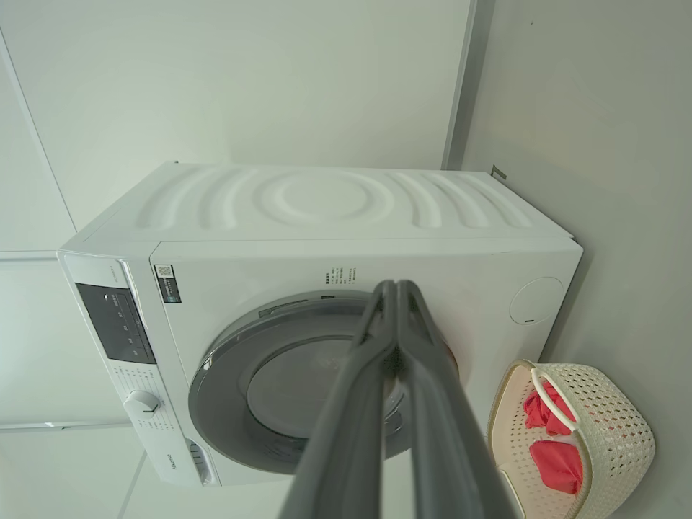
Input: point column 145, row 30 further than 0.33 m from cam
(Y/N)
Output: Y
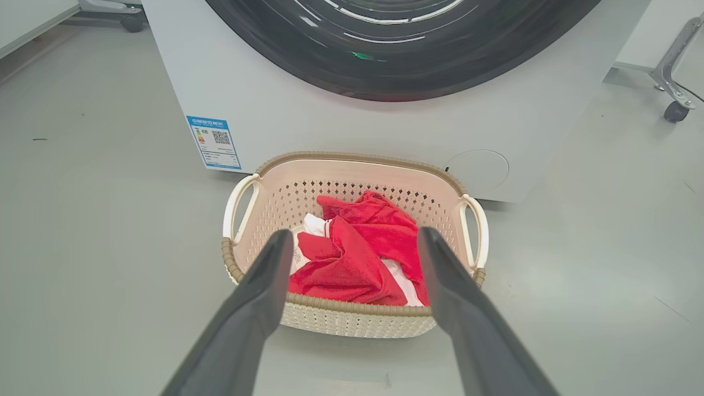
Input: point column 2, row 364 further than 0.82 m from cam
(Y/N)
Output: N
